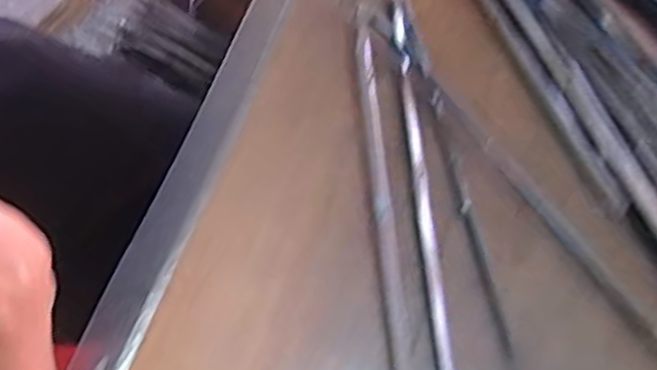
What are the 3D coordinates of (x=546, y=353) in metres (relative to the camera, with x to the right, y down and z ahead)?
(0.067, 0.053, 0.250)

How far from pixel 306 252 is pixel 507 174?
8.0cm

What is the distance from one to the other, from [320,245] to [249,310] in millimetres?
33

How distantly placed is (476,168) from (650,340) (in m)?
0.08

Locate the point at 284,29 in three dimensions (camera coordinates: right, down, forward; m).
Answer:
(-0.019, -0.064, 0.297)

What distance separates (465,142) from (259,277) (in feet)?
0.30

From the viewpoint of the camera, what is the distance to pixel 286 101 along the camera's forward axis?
28.2 centimetres

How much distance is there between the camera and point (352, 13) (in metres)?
0.30

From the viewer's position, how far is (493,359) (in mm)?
245

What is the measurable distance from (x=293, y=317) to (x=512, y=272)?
0.08 metres

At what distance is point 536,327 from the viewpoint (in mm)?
253

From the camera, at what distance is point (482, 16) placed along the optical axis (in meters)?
0.31

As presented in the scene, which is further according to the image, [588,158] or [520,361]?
[588,158]

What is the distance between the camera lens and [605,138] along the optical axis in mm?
287

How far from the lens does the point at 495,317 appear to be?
0.25 metres

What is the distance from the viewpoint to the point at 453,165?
0.28 metres

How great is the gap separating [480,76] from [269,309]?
0.13 metres

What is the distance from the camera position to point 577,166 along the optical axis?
28.3 cm

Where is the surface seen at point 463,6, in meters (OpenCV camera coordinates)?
(0.056, -0.076, 0.317)
